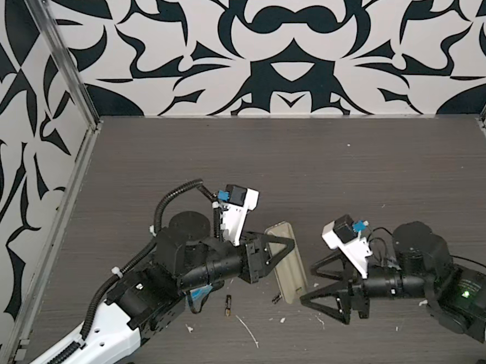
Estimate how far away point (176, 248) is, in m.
0.528
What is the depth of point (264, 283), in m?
0.916
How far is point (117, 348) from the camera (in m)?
0.492
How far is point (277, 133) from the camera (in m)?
1.233
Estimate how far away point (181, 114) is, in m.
1.268
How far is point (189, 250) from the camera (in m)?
0.549
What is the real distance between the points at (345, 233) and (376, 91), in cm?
69.7
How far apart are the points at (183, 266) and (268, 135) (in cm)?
73.2
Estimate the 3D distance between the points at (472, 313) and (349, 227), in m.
0.192
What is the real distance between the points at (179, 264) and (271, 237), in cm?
16.1
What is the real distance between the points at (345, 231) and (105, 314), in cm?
34.0
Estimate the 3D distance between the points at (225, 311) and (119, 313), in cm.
37.9
